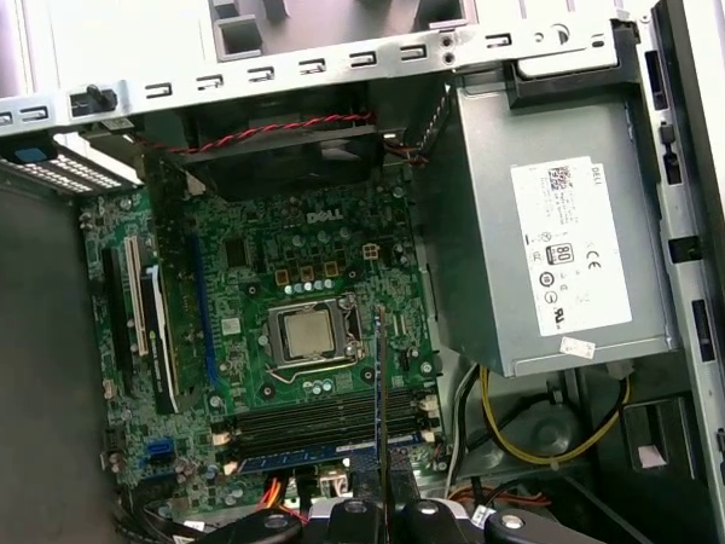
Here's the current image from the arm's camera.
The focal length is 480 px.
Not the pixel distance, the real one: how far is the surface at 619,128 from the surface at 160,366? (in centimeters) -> About 27.3 centimeters
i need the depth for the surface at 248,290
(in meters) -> About 0.353 meters
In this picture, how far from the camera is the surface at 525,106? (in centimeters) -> About 22.1 centimeters
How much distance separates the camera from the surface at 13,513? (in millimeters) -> About 246 millimeters
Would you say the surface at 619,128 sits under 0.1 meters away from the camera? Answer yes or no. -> No
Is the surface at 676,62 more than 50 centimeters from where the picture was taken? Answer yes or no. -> No
